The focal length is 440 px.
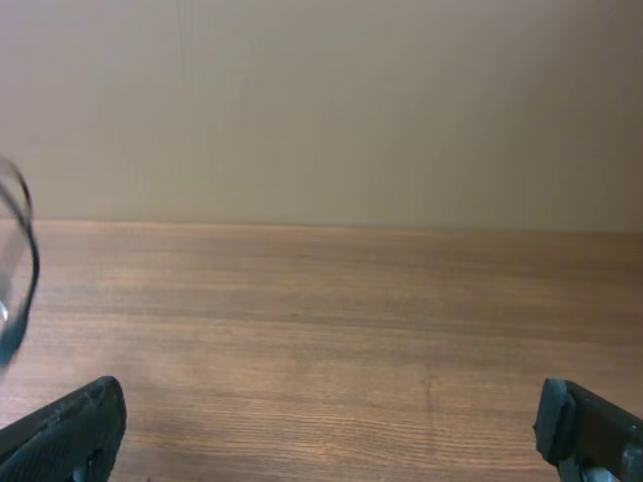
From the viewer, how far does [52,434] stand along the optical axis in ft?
0.238

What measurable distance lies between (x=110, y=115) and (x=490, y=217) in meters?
0.546

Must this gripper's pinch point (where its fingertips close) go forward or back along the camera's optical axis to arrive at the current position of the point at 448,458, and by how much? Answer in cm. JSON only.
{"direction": "forward", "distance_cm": 19.3}

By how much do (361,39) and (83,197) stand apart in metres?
0.457

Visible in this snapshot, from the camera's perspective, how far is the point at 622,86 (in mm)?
524

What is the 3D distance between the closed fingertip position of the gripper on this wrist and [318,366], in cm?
28.6

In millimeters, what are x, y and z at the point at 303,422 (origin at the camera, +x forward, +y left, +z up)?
(319, 13, -133)

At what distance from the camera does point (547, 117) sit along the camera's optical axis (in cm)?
54.8

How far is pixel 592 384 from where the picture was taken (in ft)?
1.126

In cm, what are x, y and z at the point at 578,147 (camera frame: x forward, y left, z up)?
(56.2, -34.2, 12.4)

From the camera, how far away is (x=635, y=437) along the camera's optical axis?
6.6cm

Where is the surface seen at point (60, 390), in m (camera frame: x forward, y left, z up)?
(0.352, 0.207, -0.119)

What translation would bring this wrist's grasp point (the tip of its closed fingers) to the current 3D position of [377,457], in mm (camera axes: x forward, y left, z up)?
(196, -34, -111)

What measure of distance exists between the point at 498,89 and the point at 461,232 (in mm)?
197

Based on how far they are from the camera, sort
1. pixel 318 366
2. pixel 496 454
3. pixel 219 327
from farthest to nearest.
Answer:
pixel 219 327 > pixel 318 366 > pixel 496 454

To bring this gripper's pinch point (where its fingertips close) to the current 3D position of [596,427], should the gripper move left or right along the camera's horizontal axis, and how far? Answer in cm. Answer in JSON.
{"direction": "right", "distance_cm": 4.6}

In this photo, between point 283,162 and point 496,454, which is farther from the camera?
point 283,162

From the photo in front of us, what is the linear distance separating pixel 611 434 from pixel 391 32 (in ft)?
1.749

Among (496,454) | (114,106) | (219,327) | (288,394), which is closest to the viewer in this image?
(496,454)

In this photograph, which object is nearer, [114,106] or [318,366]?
[318,366]

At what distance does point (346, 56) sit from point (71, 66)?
1.165ft

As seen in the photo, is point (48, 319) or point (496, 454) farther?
point (48, 319)

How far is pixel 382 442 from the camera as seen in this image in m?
0.301

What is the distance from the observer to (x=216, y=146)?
0.602 metres

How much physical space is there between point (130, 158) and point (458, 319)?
48.9 cm

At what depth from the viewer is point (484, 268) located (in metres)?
0.517

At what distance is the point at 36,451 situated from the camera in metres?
0.069
